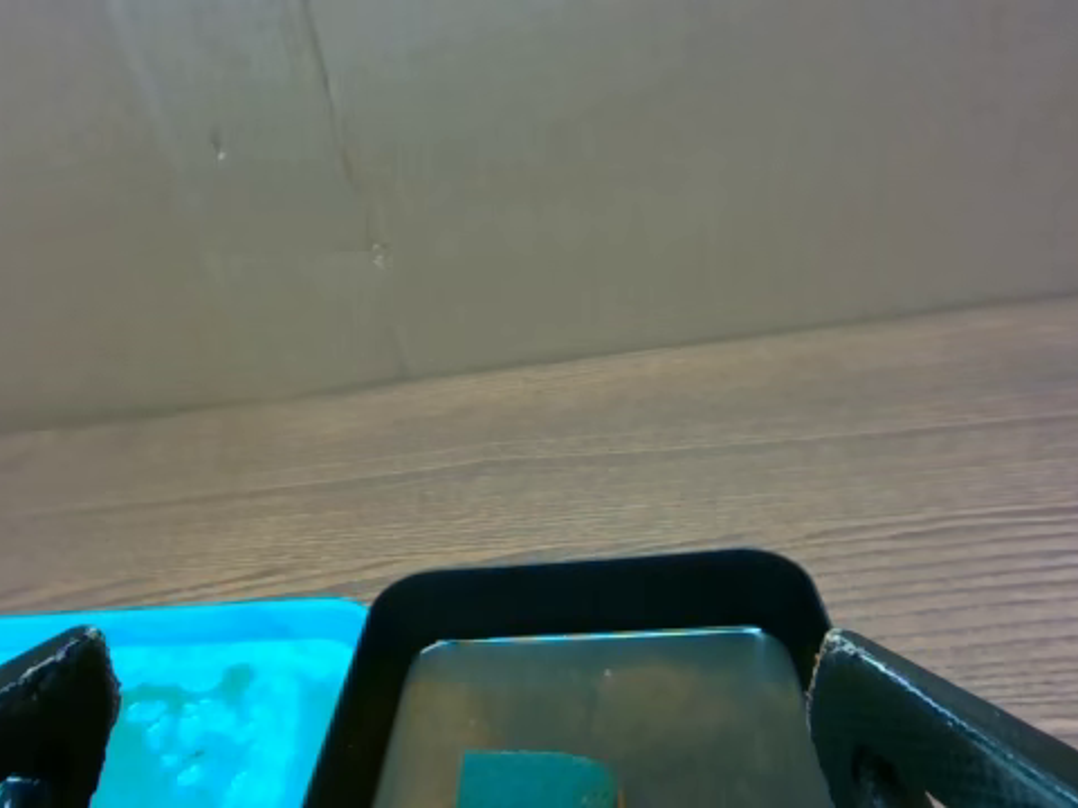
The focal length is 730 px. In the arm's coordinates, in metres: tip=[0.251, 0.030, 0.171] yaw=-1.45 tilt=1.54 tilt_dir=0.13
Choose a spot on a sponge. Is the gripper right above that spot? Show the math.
Sponge: at (537, 770)
Going straight down, the gripper lands: below the picture
Error right in the picture ≈ -0.004 m
Error up in the picture ≈ 0.096 m
Picture right, in the arm's axes = (cos(yaw), sin(yaw)) = (cos(-1.45), sin(-1.45)) = (0.121, -0.993)
Picture up, in the arm's axes = (-sin(yaw), cos(yaw)) = (0.993, 0.121)
Move = error right × picture right + error up × picture up = -0.004 × (0.121, -0.993) + 0.096 × (0.993, 0.121) = (0.095, 0.016) m
New position = tip + move = (0.251, 0.030) + (0.095, 0.016) = (0.346, 0.046) m
Length of the move = √(0.095² + 0.016²) = 0.096 m
Lined up (within 0.02 m)? 0.096 ≥ 0.02, so no
